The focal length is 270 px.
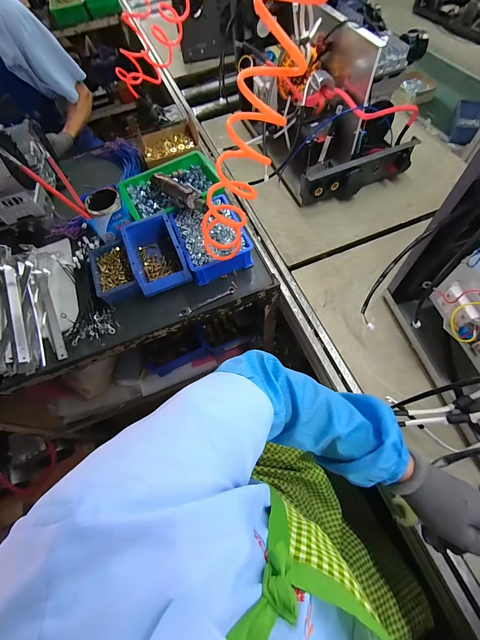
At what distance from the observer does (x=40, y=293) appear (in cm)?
66.1

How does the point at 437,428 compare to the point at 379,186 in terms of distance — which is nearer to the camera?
the point at 437,428

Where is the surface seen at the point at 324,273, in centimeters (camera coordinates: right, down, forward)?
(19.9, -10.8, 64.2)

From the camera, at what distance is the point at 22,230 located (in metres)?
0.717

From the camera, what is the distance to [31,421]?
2.681 feet

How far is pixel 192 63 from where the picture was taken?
3.927ft

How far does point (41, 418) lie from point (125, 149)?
2.954 ft

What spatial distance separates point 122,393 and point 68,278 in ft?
1.586

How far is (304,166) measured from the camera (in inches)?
30.55

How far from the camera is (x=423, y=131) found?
2.716ft

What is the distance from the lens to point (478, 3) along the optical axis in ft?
3.618

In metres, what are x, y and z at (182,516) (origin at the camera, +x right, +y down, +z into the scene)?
(-0.033, 0.111, 0.155)

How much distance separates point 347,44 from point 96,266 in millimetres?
801

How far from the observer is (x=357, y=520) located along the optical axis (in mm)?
612

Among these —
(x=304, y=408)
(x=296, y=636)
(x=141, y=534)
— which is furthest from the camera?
(x=304, y=408)

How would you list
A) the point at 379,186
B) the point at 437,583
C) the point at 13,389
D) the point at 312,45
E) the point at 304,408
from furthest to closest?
the point at 379,186 > the point at 312,45 > the point at 13,389 > the point at 437,583 > the point at 304,408

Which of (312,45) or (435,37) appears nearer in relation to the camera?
(312,45)

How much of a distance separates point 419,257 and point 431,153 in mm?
569

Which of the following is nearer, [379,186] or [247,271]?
[247,271]

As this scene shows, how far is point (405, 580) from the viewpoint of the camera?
542mm

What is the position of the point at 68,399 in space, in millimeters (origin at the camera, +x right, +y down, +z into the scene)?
(-596, 277, 952)

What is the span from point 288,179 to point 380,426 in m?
0.699

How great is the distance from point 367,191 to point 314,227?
201mm
